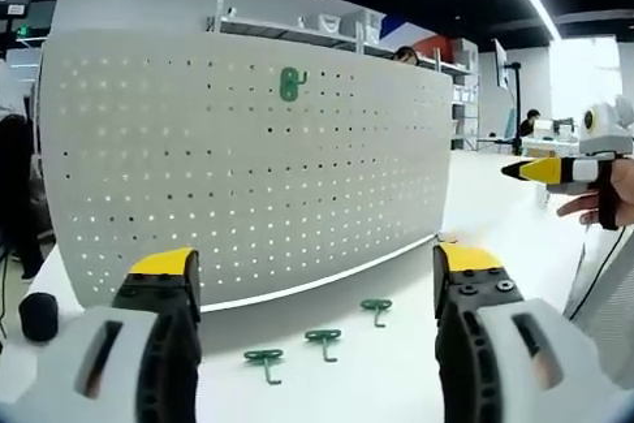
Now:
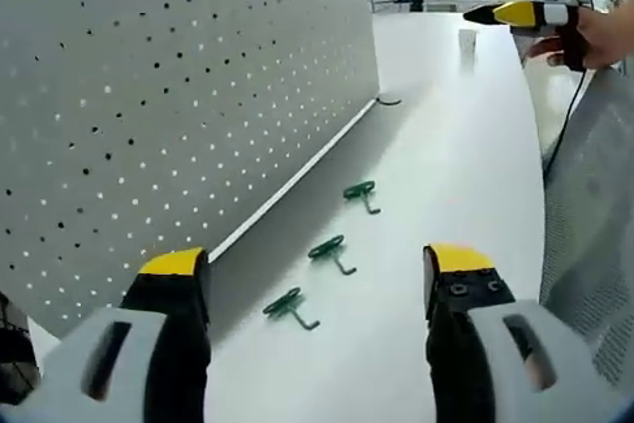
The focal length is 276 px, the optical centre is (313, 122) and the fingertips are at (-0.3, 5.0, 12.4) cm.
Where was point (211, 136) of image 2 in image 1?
[274, 217]
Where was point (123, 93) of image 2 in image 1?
[217, 159]
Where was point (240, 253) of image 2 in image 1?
[250, 312]
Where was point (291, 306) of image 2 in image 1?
[268, 362]
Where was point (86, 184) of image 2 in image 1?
[164, 205]
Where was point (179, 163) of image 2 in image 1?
[238, 226]
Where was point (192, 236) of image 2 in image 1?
[223, 281]
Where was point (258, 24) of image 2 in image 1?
[341, 144]
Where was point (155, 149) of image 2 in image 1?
[226, 207]
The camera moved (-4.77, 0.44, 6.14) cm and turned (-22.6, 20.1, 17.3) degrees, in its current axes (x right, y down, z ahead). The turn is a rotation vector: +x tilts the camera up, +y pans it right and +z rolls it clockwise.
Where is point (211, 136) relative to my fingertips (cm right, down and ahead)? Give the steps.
Same point in image 1: (274, 217)
Lens distortion: too large to triangulate
Depth by eye ≈ 28.0 cm
Right of the camera ≈ -10.9 cm
Down from the camera ≈ 1.4 cm
From the fingertips = (right, down, depth) - fingertips = (-10.9, 1.4, 28.0) - (-0.3, 5.0, 12.4) = (-10.6, -3.6, 15.6) cm
Between the fingers? no
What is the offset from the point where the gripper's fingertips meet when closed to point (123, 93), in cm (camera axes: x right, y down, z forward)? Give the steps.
Same point in image 1: (217, 159)
Lens distortion: too large to triangulate
Depth by eye ≈ 19.4 cm
Right of the camera ≈ -16.3 cm
Down from the camera ≈ -2.5 cm
From the fingertips = (right, down, depth) - fingertips = (-16.3, -2.5, 19.4) - (-0.3, 5.0, 12.4) = (-16.0, -7.5, 7.0) cm
Between the fingers? no
